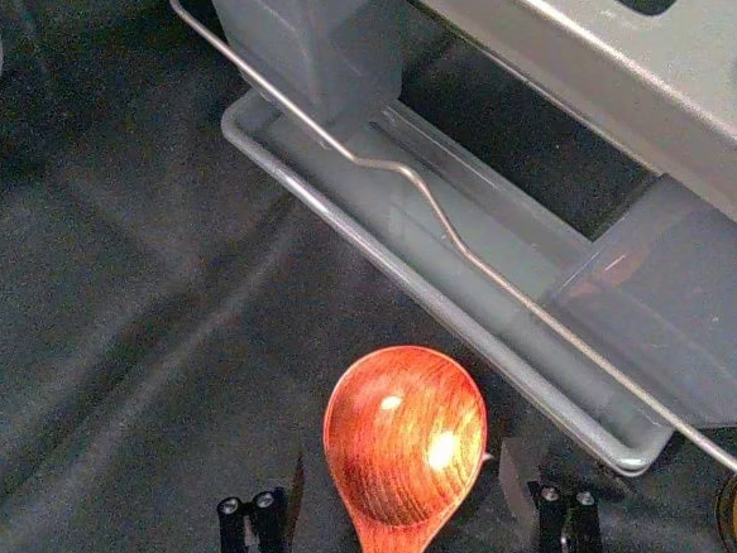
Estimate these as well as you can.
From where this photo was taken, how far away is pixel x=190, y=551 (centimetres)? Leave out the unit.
18.9
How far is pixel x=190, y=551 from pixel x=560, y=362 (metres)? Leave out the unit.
0.161
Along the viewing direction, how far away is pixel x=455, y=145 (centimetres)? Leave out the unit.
23.3
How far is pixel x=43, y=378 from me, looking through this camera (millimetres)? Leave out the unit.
213
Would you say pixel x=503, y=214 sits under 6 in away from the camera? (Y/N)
N.
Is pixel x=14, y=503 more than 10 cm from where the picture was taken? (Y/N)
Y.
